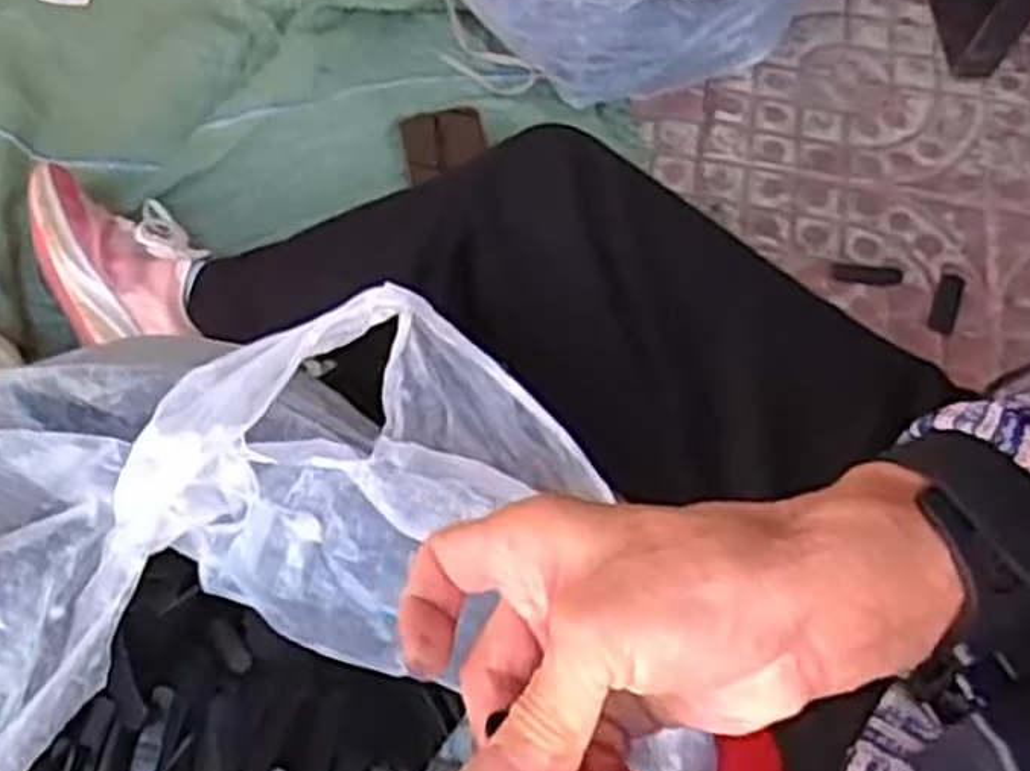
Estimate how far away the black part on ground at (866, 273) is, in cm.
89.6
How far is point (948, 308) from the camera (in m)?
0.876
